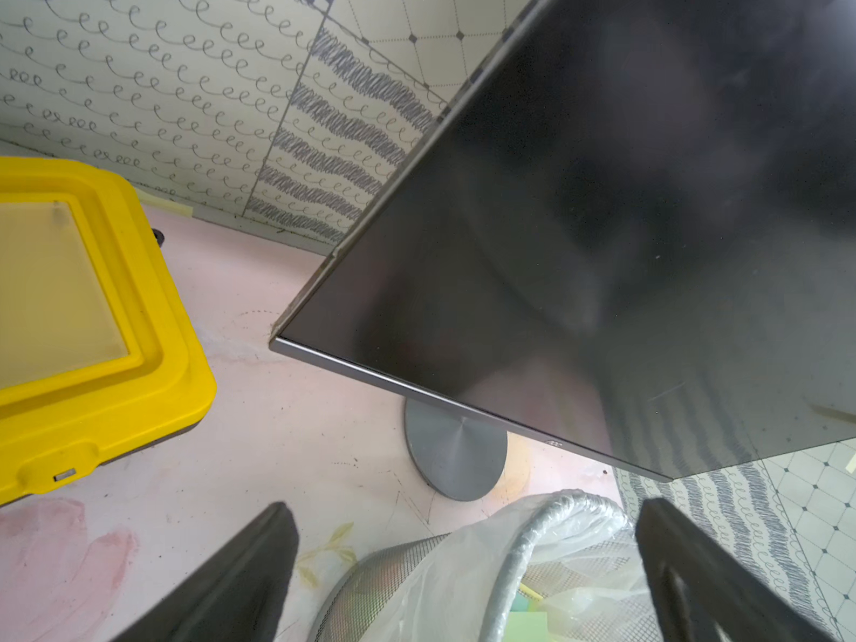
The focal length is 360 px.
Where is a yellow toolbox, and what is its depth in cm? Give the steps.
Location: (84, 374)
Edges: (86, 165), (86, 474)
Size in pixels = 474 − 165 = 309 px
Real size ≈ 16.9 cm
Depth = focal length × real size ÷ size in pixels = 360 × 16.9 ÷ 309 = 19.7 cm
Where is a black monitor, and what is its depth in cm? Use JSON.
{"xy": [666, 264], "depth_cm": 19.5}
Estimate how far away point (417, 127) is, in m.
0.41
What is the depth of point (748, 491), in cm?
68.0
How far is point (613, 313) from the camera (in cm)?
22.7
